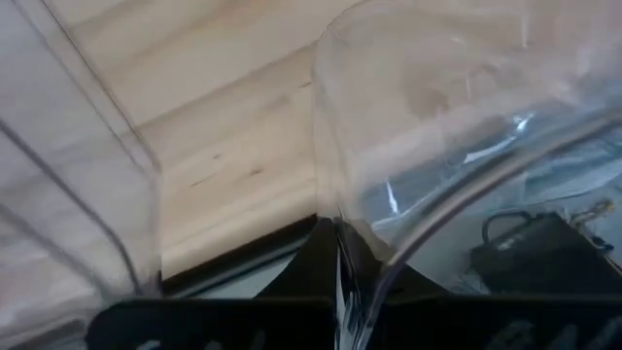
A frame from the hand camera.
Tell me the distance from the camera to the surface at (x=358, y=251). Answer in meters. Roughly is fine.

Estimated at 0.08 m.

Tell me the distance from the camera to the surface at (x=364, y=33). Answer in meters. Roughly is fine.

Estimated at 0.19 m.

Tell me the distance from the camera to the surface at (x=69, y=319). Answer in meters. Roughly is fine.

Estimated at 0.29 m.

